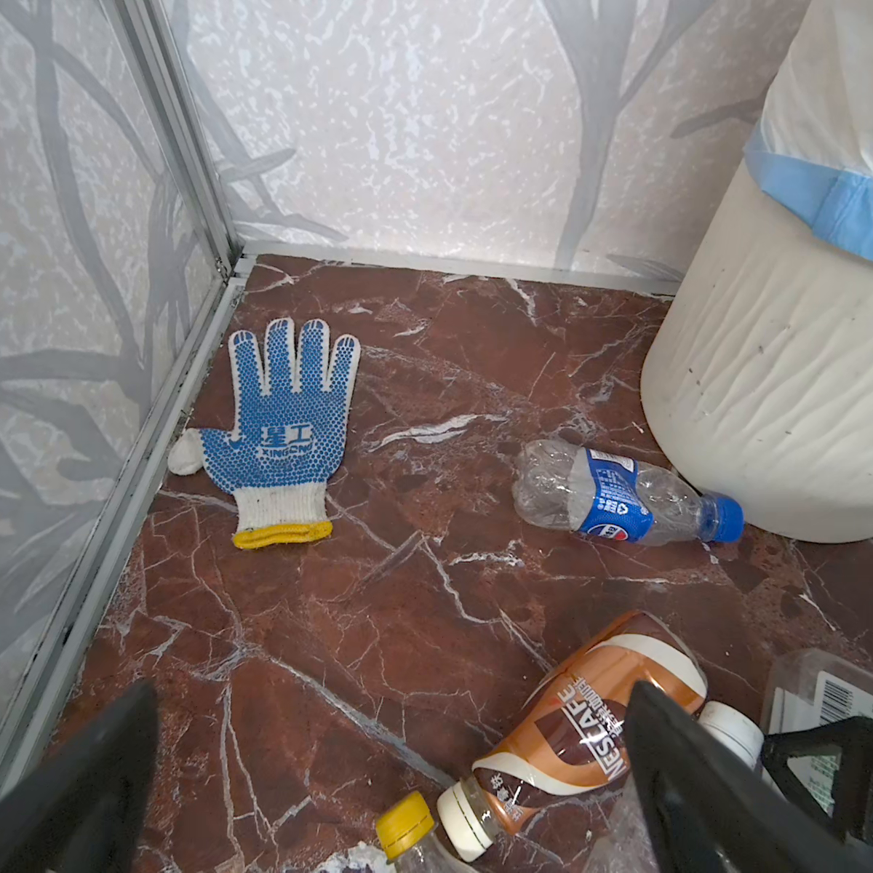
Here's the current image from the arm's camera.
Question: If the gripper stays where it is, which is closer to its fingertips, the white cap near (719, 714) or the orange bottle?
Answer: orange bottle

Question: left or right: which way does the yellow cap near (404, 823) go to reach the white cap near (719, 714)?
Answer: right

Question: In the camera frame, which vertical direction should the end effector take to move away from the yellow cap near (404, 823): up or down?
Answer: up

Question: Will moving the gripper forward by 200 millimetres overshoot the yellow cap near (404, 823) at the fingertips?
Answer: yes

